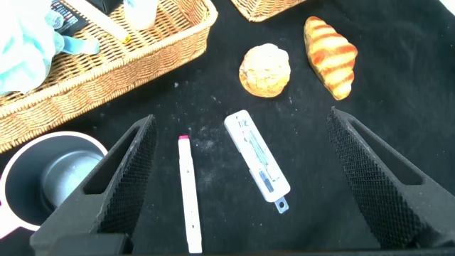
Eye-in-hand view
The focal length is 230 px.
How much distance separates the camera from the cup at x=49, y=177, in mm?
245 millimetres.

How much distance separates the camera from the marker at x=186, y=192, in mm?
267 millimetres.

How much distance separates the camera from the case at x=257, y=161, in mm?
302 millimetres.

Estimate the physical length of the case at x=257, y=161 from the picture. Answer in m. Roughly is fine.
0.15 metres.

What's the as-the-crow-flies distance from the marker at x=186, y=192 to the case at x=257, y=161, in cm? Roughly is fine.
10 centimetres.

